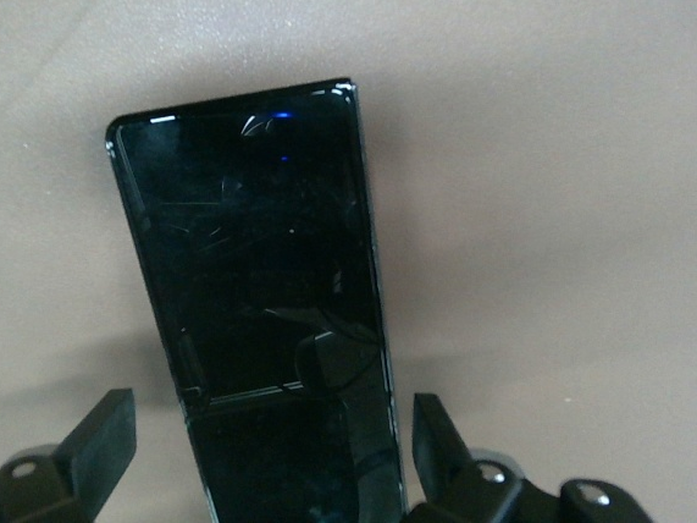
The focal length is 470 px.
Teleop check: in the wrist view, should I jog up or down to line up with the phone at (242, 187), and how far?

up by 0.075 m

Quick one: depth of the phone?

0.125 m

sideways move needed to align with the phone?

left by 0.007 m

